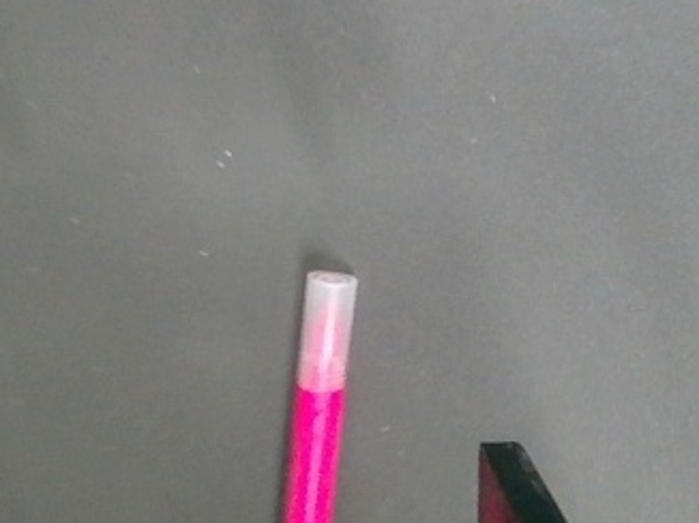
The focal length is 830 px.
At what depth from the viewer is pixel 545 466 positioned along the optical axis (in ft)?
0.887

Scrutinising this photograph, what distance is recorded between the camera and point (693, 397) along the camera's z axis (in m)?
0.259

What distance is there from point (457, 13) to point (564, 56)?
0.108ft

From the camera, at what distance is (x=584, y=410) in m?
0.264

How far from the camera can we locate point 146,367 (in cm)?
28.1

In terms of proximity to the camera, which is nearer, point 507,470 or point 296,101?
point 507,470

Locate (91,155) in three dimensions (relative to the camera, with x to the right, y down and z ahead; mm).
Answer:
(-85, -35, 265)

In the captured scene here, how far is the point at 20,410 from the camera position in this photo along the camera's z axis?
0.956 feet

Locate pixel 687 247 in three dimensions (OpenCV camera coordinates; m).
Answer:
(0.097, -0.005, 0.248)

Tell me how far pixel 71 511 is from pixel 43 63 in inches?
6.23

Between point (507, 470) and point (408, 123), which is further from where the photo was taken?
point (408, 123)

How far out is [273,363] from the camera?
10.80 inches

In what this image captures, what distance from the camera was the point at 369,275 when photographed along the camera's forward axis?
263 mm

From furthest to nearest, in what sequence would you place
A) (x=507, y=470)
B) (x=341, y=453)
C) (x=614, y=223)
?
1. (x=341, y=453)
2. (x=614, y=223)
3. (x=507, y=470)

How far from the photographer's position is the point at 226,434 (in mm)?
283

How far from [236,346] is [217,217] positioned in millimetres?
43

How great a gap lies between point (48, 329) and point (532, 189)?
0.167 metres

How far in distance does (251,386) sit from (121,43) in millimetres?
119

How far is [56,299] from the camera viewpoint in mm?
279

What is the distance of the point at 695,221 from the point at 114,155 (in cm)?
17.8

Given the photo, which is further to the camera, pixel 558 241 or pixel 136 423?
pixel 136 423

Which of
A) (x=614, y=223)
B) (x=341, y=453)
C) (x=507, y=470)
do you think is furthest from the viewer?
(x=341, y=453)

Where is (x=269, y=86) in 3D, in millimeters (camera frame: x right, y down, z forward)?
(-25, -54, 252)
